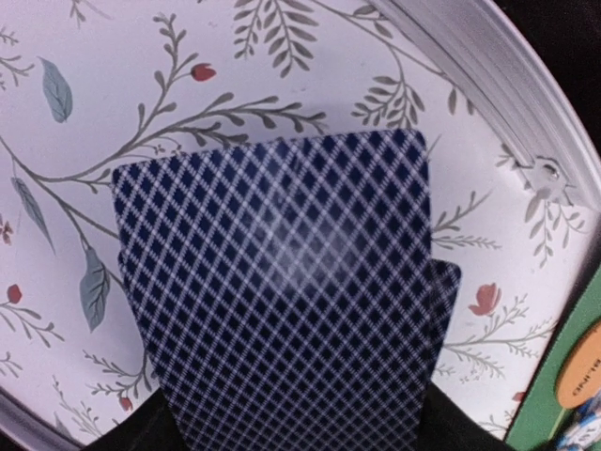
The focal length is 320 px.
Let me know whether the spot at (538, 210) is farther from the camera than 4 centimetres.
yes
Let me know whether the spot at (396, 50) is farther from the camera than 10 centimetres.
no
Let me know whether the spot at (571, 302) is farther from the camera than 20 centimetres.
no
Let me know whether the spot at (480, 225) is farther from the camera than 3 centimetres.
yes
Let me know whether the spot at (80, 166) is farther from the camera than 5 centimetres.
yes
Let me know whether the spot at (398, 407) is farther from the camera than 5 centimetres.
yes
